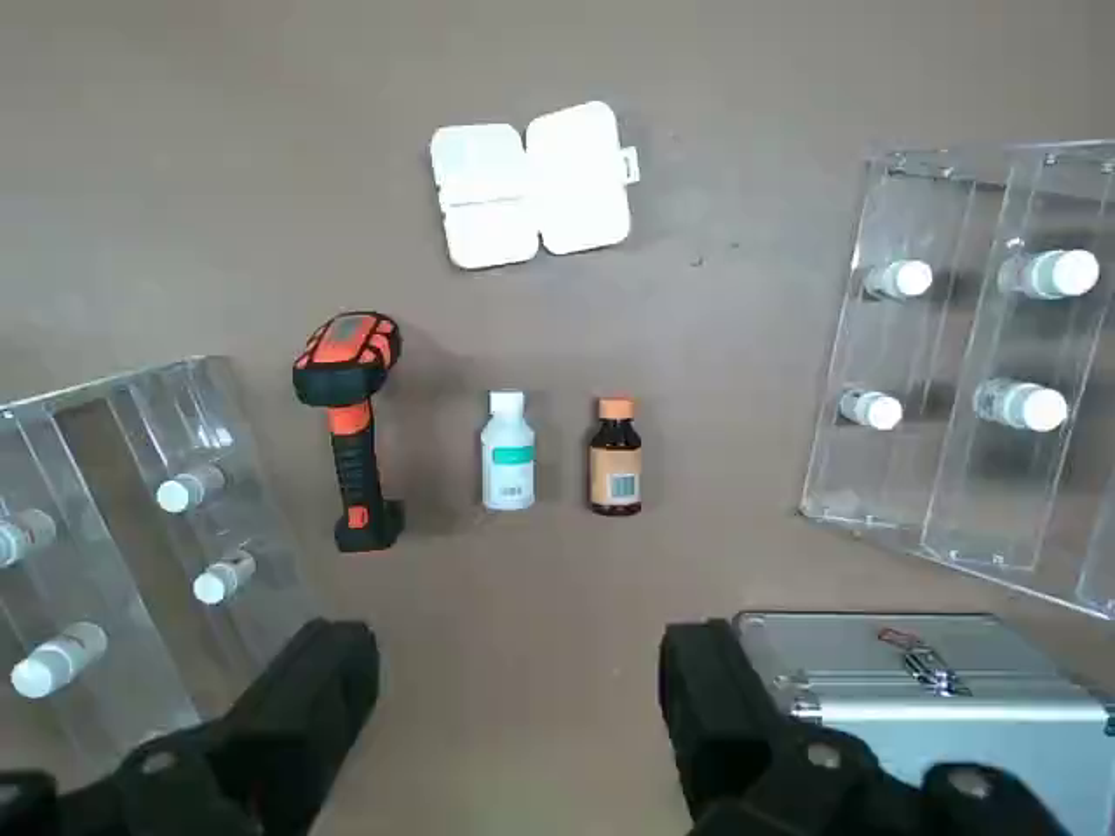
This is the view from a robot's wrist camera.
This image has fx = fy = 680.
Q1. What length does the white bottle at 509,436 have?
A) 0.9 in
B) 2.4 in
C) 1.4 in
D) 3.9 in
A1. D)

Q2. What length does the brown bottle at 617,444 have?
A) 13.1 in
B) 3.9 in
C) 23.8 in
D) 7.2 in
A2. B)

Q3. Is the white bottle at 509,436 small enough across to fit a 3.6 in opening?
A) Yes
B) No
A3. A)

